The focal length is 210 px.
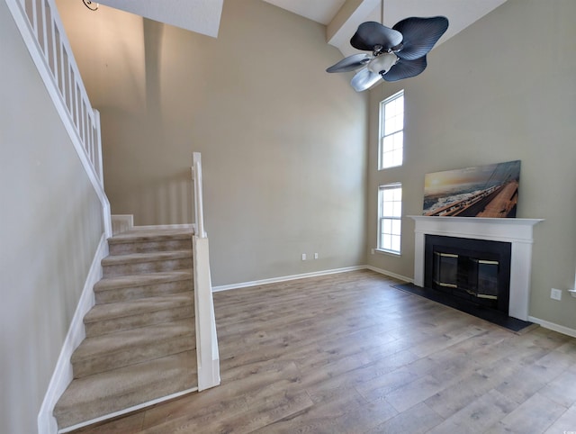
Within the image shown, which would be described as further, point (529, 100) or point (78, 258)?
point (529, 100)

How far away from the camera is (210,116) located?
3.45m

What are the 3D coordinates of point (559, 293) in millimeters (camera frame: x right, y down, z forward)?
(3031, 860, 2350)

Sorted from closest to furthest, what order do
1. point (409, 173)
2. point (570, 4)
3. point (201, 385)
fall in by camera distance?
point (201, 385), point (570, 4), point (409, 173)

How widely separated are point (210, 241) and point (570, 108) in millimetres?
4774

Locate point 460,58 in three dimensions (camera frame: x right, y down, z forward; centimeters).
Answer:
(259, -239, 316)

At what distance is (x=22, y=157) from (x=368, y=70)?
8.87 ft

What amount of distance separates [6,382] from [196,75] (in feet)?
12.7

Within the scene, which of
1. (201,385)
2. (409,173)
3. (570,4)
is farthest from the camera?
(409,173)

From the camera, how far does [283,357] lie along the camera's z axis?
1.96 meters

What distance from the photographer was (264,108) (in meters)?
3.79

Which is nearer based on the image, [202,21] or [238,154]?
[202,21]

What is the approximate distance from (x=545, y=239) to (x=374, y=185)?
2653 mm

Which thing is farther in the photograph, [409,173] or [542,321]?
[409,173]

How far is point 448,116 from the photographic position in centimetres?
334

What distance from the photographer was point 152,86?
10.3 ft

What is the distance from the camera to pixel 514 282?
265cm

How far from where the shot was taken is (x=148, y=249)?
2.47 meters

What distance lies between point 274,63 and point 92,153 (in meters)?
3.22

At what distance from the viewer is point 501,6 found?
271 centimetres

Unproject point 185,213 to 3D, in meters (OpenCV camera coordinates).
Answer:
(-1.67, -0.05, 3.44)

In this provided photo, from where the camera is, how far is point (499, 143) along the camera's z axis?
280 cm

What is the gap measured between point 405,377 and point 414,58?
276 centimetres
